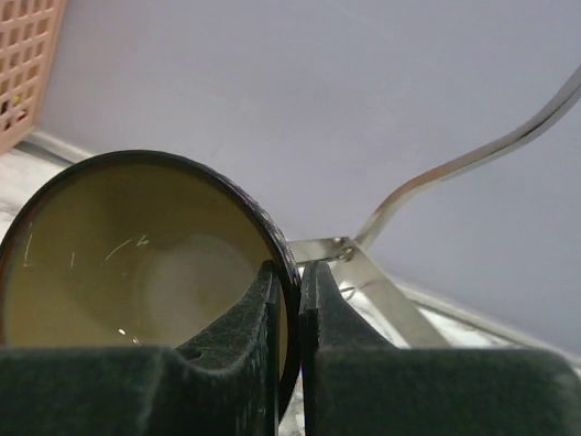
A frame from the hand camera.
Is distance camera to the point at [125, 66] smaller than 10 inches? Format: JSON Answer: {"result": false}
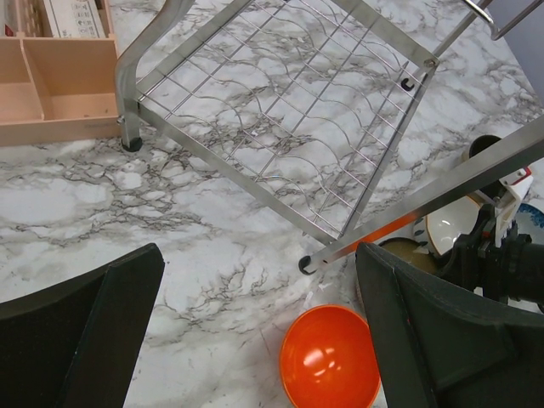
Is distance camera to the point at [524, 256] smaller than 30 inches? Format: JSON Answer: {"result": true}
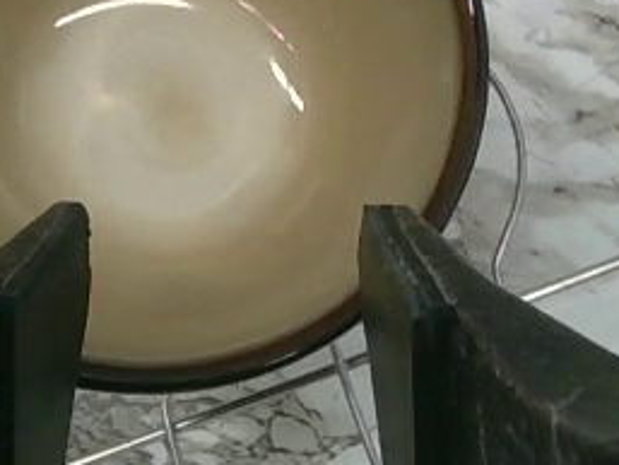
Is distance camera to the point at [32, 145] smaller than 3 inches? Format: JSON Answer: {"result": false}
